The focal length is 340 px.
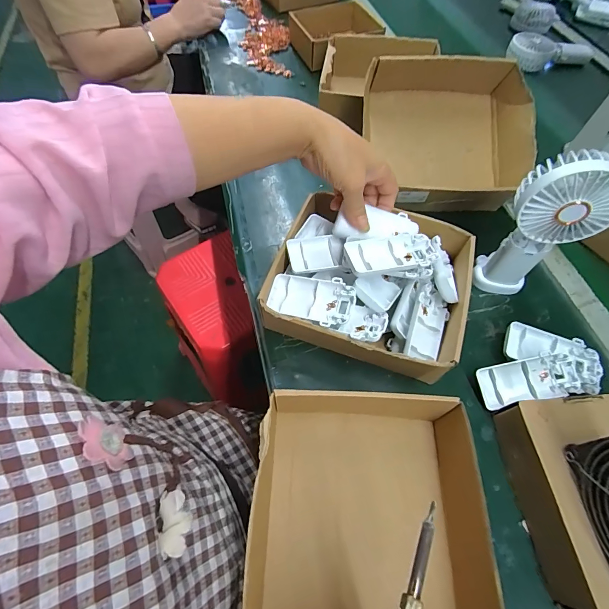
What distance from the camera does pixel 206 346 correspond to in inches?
27.63

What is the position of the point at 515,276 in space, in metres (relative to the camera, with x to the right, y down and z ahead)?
(0.262, -0.035, 0.424)

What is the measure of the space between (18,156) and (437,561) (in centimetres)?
46.6

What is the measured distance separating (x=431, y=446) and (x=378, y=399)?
0.070 metres

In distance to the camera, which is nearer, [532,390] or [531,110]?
[532,390]

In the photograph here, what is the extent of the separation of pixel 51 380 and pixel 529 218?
1.423ft

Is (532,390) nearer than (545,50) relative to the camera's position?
Yes

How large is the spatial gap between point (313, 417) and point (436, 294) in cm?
19.8

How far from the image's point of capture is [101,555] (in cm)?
19.3

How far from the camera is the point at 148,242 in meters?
1.254

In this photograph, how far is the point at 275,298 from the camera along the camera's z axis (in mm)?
383

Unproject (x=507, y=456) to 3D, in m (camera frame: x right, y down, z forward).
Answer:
(0.203, 0.152, 0.342)

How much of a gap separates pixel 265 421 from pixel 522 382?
277 mm

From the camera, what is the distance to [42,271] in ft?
0.878

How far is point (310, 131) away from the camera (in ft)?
1.011

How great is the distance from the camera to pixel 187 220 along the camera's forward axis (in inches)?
47.71

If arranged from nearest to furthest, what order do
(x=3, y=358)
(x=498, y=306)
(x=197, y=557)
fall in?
1. (x=3, y=358)
2. (x=197, y=557)
3. (x=498, y=306)

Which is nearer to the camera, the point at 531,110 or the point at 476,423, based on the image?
the point at 476,423

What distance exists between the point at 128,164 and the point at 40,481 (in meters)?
0.234

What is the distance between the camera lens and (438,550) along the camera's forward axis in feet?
1.054

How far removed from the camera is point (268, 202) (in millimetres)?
526

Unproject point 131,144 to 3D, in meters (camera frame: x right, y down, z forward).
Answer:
(-0.141, -0.130, 0.279)

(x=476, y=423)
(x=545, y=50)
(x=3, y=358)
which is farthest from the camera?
(x=545, y=50)
